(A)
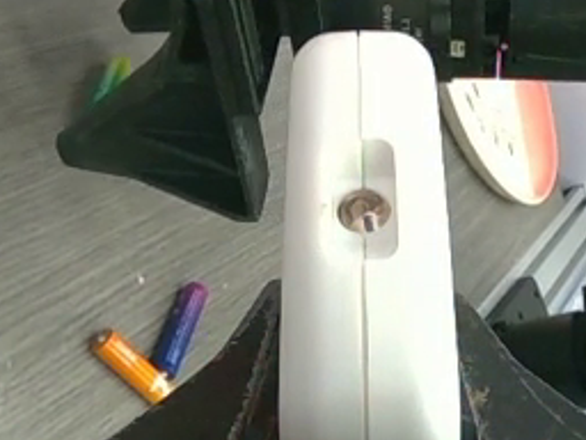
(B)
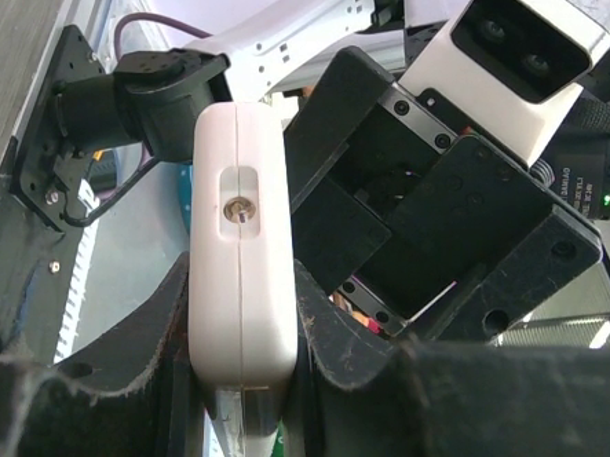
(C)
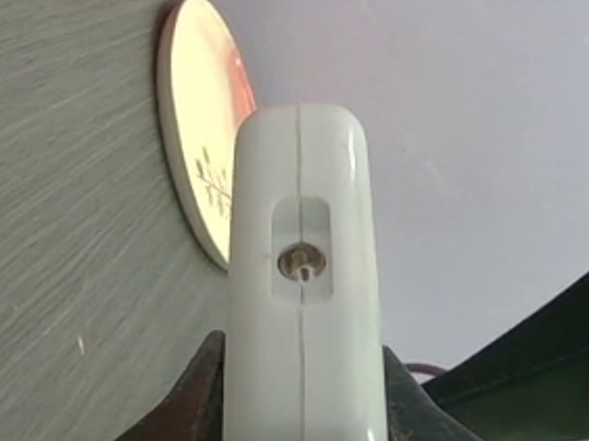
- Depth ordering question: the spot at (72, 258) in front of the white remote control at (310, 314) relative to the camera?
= no
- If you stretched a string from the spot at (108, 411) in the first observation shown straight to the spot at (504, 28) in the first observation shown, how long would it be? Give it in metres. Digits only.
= 0.197
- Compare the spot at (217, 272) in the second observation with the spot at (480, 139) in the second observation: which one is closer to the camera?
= spot at (217, 272) in the second observation
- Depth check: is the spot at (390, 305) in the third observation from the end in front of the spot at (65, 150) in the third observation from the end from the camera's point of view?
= yes
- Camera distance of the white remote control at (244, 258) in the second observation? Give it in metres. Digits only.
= 0.083
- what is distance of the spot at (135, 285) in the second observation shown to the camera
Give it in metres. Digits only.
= 0.558
